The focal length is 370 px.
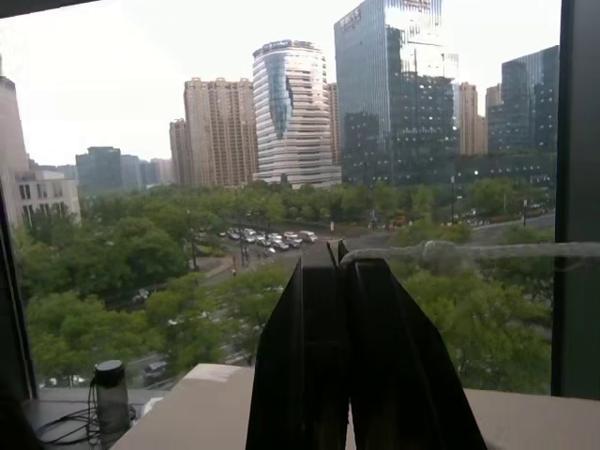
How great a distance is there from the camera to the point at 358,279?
75mm

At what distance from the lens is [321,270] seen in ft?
0.252

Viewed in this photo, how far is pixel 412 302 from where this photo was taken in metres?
0.073

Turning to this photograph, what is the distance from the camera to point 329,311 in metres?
0.068

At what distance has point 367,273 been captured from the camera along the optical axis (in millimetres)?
76

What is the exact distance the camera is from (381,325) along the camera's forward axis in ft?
0.217

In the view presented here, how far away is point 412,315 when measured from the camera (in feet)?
0.228

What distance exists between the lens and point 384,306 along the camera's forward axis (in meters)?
0.069

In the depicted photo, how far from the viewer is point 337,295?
7.2cm
